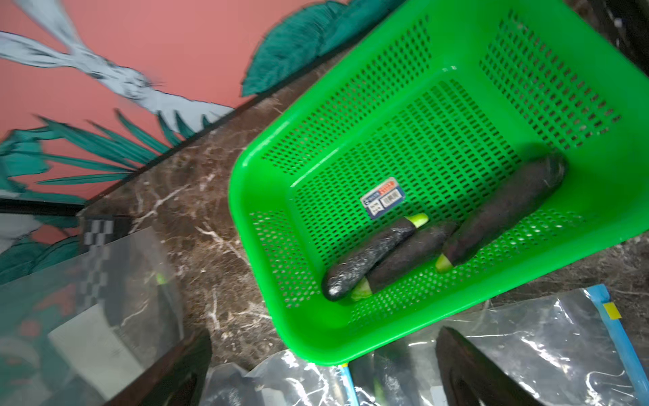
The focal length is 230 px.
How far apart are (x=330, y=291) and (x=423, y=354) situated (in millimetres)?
139

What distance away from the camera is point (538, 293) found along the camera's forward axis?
25.3 centimetres

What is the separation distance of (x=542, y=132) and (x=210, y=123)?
21.76 inches

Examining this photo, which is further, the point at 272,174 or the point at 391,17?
the point at 272,174

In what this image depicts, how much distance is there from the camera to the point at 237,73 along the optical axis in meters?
0.402

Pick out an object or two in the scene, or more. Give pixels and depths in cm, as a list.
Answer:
- basket [267, 246]: 30.2 cm

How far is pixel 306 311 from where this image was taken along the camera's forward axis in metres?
0.293

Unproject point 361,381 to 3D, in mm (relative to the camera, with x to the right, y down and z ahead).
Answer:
(56, 223, 315)

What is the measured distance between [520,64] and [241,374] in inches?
21.98

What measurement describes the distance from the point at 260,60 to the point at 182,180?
28.3 centimetres

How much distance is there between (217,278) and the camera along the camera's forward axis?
431mm

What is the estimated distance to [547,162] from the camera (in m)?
0.232

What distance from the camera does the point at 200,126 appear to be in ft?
1.636

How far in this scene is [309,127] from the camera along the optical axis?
298mm

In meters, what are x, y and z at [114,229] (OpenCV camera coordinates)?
(-0.468, 0.043, 0.511)

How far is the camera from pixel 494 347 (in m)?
0.263

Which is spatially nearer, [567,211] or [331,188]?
[567,211]

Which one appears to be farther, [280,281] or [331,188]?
[331,188]
